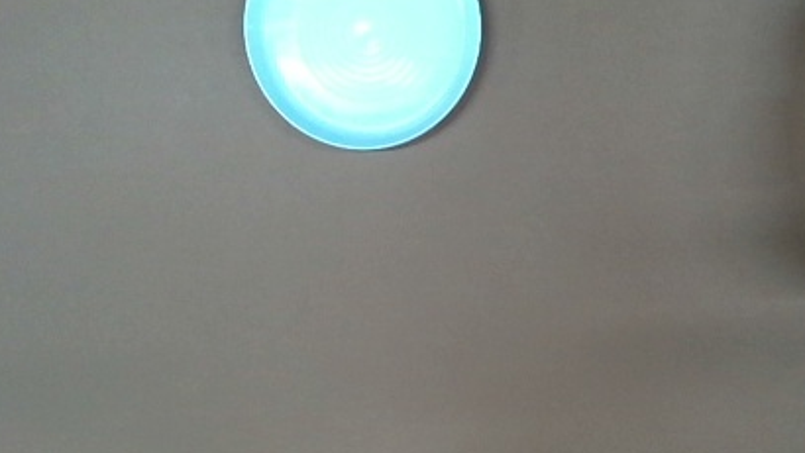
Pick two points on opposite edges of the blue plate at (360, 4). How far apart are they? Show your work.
Actual size ≈ 18.4 cm
Edge pixels: (244, 26), (480, 26)
Apparent size = 480 - 244 = 236 px
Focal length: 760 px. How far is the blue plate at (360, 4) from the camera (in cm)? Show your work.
Distance from the camera = focal length · actual size / apparent size = 760 · 18.4 / 236 = 59.3 cm
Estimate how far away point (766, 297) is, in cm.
63.0
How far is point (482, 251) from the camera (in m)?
0.630
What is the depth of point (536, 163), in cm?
61.8
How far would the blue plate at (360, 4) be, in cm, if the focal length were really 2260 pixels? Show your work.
Distance from the camera = focal length · actual size / apparent size = 2260 · 18.4 / 236 = 176.2 cm
